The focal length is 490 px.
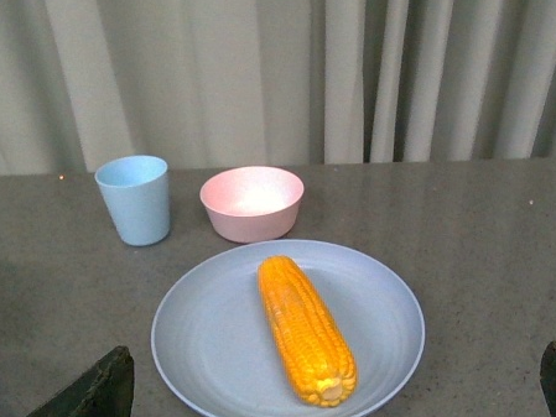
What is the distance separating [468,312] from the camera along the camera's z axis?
17.34 inches

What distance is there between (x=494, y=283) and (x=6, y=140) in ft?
2.185

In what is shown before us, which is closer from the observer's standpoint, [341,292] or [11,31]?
[341,292]

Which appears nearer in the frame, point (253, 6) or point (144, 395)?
point (144, 395)

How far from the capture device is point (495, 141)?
748 millimetres

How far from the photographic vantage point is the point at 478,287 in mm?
470

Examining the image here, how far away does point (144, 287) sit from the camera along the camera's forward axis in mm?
492

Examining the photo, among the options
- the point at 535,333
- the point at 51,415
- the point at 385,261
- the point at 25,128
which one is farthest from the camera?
the point at 25,128

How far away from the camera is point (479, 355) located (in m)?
0.393

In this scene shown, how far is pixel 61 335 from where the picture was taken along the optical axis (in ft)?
1.432

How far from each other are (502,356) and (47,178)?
0.635 m

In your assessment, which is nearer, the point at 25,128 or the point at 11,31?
the point at 11,31

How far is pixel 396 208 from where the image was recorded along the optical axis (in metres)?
0.614

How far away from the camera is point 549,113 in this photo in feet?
2.339

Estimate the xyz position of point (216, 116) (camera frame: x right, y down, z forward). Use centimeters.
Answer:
(-8.5, -12.5, 69.5)

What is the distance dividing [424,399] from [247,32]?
0.472 metres

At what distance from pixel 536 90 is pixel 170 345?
0.588 meters

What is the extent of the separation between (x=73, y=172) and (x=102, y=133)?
104 mm

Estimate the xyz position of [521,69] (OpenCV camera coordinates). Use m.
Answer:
(0.335, -0.190, 0.678)

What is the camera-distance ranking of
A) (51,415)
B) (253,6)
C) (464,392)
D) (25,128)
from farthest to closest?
(25,128)
(253,6)
(464,392)
(51,415)

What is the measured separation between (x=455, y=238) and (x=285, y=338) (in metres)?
0.275

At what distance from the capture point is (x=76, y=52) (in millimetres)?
646

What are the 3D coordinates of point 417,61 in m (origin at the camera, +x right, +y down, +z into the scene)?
(0.183, -0.192, 0.654)
